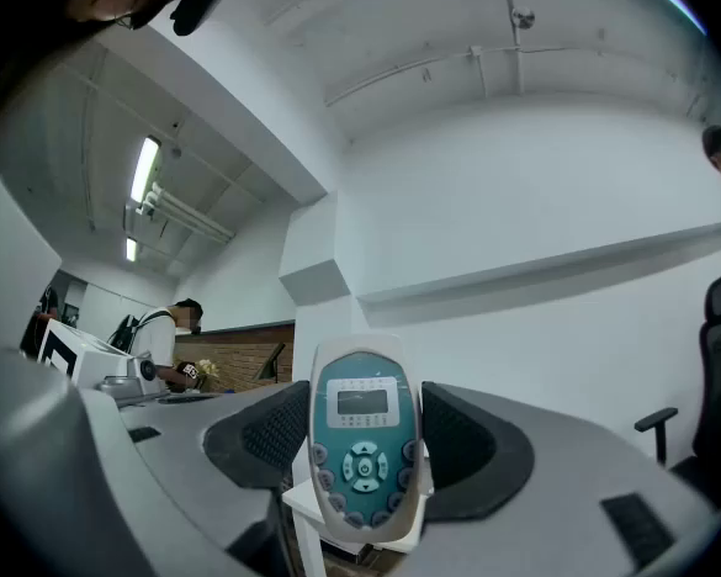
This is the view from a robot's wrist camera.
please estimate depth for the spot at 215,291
roughly 2.09 meters

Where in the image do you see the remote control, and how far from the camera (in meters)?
360,398, 0.08 meters

